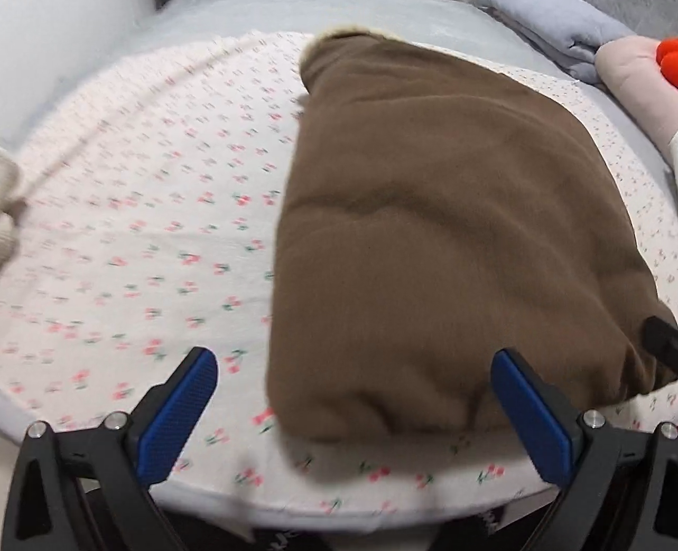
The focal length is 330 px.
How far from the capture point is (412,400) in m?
0.126

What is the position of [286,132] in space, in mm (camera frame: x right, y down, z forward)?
(-60, -158, 335)

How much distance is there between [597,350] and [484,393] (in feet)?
0.228

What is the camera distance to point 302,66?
31.4 centimetres

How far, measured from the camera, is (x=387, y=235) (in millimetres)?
162

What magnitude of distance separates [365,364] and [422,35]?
0.838 meters

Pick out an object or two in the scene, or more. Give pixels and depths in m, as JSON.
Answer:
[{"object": "cherry-print sheet", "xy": [129, 243], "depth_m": 0.257}, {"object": "folded brown garment", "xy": [446, 222], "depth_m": 0.162}]

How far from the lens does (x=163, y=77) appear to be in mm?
441

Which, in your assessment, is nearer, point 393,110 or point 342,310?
point 342,310

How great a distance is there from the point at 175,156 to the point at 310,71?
177mm

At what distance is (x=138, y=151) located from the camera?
0.327 meters

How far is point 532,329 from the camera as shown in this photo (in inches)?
5.19

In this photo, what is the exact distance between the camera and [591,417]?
0.061 m

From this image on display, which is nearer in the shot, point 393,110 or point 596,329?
point 596,329

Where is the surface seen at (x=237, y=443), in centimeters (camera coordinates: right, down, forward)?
(-6.6, 10.8, 18.2)

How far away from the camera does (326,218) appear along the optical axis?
178mm

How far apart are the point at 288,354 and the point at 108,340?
17.5cm
